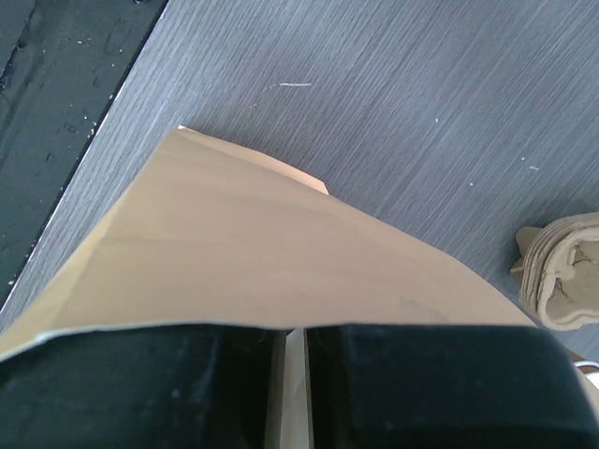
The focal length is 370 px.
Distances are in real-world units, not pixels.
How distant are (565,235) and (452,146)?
0.120 metres

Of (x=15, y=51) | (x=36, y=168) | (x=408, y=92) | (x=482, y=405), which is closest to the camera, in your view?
(x=482, y=405)

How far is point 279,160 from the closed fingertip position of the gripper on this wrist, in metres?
0.161

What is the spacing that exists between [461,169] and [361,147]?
10.0cm

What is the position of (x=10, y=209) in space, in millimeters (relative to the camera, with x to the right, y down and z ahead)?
(-213, -11, 266)

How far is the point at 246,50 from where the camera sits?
26.2 cm

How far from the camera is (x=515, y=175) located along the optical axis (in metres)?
0.345

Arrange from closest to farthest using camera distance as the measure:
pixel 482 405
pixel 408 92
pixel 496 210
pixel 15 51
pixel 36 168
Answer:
1. pixel 482 405
2. pixel 15 51
3. pixel 36 168
4. pixel 408 92
5. pixel 496 210

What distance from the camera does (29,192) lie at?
26.5 centimetres

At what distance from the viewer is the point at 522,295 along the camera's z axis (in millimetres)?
340

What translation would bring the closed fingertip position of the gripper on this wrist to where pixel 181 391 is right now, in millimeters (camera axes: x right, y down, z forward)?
(-8, -3, -116)

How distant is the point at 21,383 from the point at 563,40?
40.8 cm

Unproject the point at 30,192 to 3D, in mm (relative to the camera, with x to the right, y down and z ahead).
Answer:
(-197, -23, 265)

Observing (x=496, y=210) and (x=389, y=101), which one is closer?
(x=389, y=101)

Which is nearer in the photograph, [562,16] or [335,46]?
[335,46]

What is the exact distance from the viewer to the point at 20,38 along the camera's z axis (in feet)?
0.758

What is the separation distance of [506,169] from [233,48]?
0.265m

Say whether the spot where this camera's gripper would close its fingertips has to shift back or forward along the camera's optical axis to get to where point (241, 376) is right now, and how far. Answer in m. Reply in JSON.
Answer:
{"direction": "back", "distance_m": 0.101}

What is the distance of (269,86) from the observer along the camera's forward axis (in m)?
0.273

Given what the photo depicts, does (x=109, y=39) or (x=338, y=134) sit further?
(x=338, y=134)

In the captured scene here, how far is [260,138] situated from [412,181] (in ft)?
0.456

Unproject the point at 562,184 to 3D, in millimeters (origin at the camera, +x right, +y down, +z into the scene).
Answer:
(260, -39, 360)

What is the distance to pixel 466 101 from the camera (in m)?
0.309

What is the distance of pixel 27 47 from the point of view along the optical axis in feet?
0.767

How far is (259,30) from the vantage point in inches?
10.20

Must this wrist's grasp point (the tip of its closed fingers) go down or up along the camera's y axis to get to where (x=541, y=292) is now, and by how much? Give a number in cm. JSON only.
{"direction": "down", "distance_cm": 4.2}

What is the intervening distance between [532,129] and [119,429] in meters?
0.391
